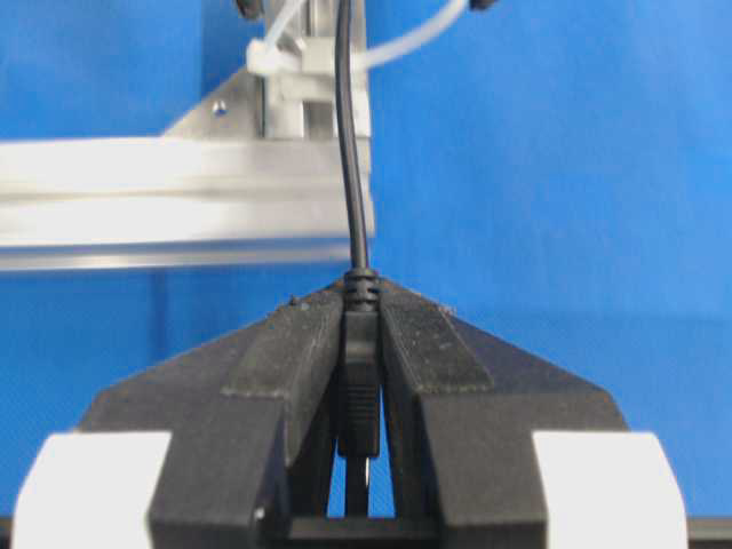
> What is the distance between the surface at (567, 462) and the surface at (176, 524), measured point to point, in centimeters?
About 3.5 centimeters.
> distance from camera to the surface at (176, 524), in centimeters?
About 6.1 centimeters.
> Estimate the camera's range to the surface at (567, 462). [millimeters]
About 66 millimeters.
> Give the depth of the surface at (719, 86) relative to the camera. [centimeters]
About 25.1 centimeters.
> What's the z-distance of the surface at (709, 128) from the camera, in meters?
About 0.245 meters.
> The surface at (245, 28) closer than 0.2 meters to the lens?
No.
